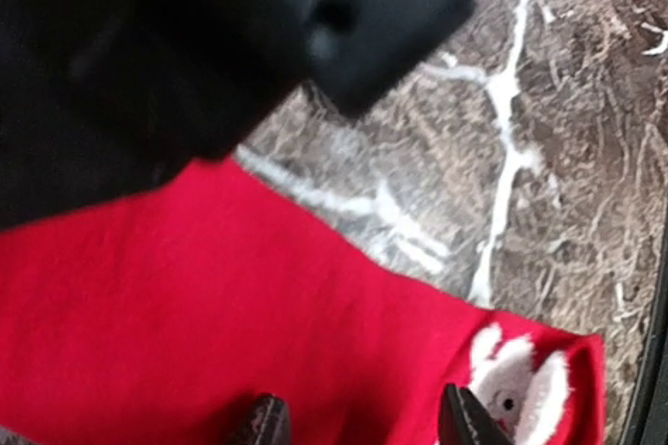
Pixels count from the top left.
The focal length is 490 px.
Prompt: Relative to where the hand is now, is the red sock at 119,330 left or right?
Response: left

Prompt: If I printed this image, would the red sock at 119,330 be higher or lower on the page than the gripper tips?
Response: higher

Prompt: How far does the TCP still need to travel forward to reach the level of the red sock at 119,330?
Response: 0.7 centimeters

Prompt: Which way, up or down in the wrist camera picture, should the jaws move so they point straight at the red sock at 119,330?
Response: up

